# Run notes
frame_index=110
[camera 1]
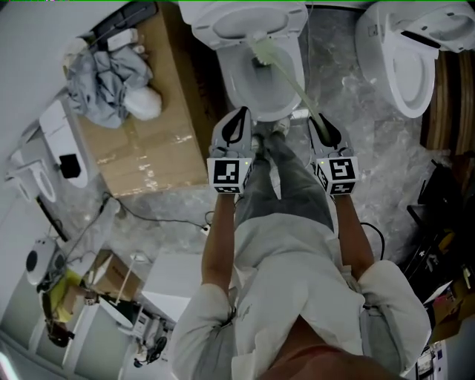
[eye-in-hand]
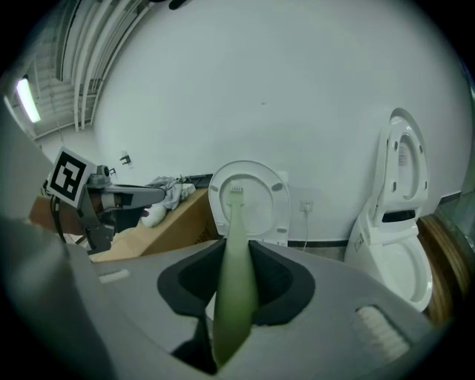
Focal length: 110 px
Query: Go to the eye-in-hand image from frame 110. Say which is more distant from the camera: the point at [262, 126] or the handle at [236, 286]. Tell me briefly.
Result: The point at [262, 126] is further.
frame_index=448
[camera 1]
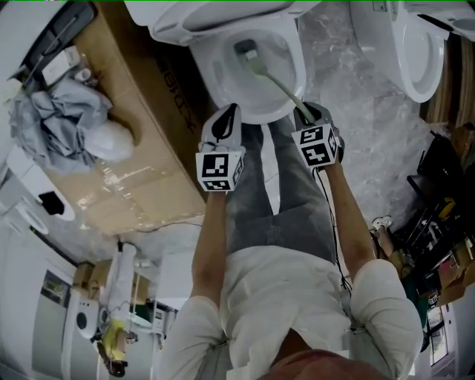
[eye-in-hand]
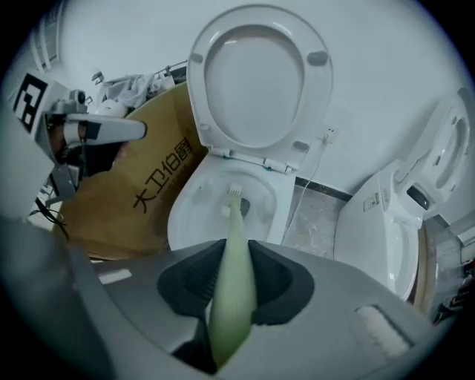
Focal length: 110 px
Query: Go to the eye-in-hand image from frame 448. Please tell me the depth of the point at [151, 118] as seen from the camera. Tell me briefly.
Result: Its depth is about 26.6 centimeters.
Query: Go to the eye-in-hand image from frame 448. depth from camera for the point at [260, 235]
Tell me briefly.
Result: The depth is 37.7 centimeters.
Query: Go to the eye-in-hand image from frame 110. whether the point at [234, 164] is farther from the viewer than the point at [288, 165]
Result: No.
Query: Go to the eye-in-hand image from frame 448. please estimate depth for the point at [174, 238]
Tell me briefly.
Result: 29.8 centimeters or so.
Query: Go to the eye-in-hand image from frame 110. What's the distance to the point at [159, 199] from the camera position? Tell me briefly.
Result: Roughly 18.0 centimeters from the viewpoint.
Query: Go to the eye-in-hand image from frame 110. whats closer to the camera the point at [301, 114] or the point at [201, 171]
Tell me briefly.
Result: The point at [301, 114], I think.
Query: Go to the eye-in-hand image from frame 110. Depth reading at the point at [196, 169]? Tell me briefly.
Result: 73.9 centimeters.
